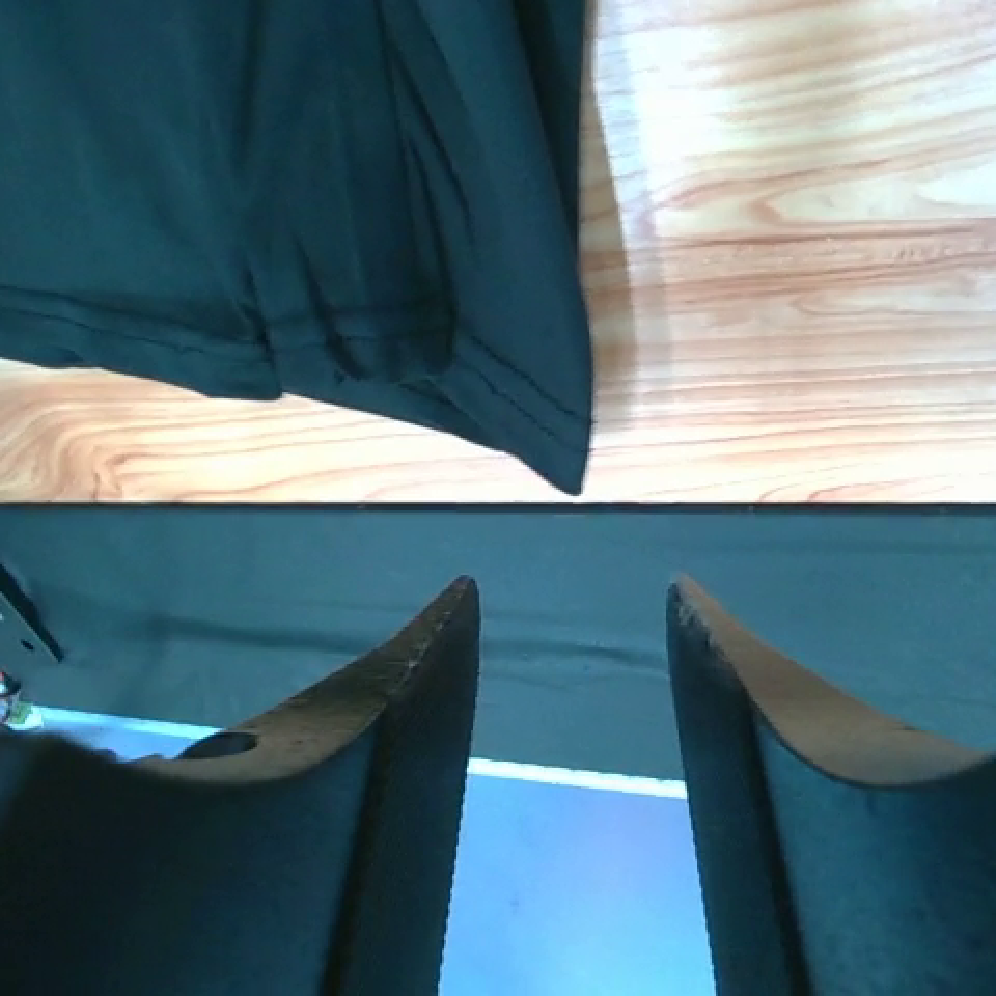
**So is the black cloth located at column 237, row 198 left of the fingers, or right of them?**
left

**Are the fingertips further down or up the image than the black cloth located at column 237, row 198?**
down

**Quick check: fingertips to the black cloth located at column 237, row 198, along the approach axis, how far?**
92 millimetres

